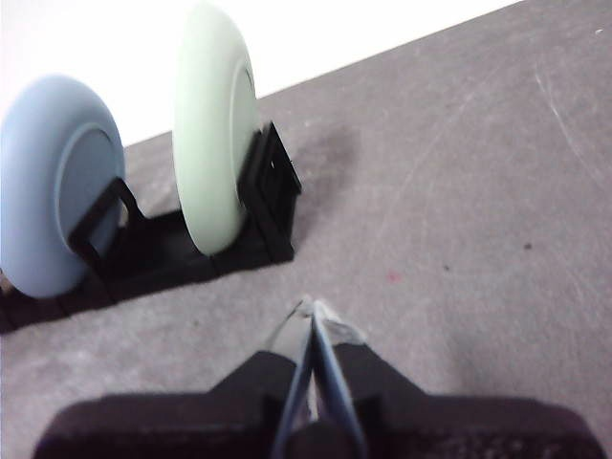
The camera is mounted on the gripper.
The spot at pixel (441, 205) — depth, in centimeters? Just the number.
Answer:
34.7
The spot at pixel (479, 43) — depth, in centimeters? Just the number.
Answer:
58.8
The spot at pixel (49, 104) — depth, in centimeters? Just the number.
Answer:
33.1
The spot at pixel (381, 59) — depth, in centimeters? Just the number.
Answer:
68.1
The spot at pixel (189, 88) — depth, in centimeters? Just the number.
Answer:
27.2
